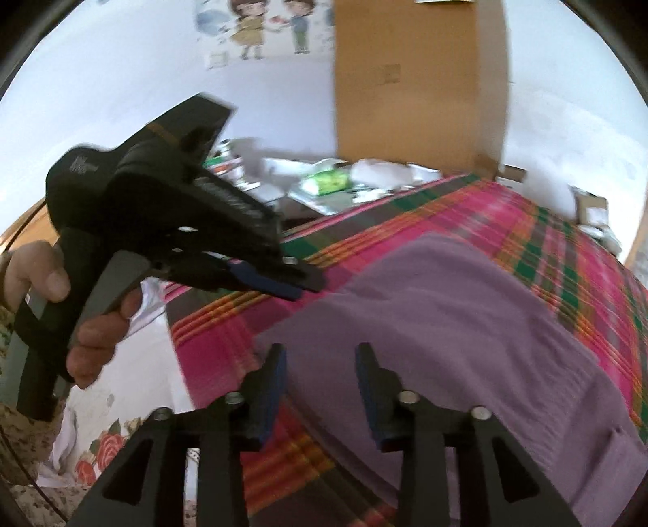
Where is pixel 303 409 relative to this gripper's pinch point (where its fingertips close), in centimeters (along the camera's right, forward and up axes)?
(-1.2, 0.7, -3.8)

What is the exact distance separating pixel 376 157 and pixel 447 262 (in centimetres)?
113.7

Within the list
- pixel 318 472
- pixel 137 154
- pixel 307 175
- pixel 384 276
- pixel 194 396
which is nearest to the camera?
pixel 137 154

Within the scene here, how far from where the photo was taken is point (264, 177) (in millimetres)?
1059

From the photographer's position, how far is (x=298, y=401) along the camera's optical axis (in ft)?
0.456

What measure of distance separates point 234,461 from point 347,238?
0.854ft

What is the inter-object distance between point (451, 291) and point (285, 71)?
1.310m

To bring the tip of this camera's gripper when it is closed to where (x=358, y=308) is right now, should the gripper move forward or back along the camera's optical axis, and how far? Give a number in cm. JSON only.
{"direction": "forward", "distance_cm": 4.4}

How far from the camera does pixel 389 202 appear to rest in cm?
36.6

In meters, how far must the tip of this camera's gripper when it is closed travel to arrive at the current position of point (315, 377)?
0.027

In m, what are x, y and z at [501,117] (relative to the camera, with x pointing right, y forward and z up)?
(0.900, 0.782, 0.837)

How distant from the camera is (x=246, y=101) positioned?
888 millimetres

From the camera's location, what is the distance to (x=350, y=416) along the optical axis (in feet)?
0.422

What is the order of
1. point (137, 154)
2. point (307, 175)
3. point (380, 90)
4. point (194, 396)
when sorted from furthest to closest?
point (380, 90) > point (307, 175) > point (194, 396) > point (137, 154)

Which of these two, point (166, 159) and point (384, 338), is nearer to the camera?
point (166, 159)

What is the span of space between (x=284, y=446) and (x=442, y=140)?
1.095 m

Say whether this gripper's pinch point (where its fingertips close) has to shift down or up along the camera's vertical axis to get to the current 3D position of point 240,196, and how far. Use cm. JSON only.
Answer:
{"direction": "up", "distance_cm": 7.2}

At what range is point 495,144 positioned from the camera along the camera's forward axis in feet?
2.818

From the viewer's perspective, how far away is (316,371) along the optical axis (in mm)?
148

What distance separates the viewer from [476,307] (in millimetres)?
170

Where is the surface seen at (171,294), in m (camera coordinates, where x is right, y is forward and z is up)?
(-0.156, 0.224, -0.010)

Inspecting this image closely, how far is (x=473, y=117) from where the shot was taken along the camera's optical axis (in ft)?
2.129

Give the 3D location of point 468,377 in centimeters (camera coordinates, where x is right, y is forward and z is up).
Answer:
(8.9, 12.5, -5.7)

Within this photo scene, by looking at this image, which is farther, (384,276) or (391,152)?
(391,152)

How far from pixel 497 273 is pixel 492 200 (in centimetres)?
33.7

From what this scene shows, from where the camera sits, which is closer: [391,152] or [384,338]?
[384,338]

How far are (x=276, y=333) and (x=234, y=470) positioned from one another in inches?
4.62
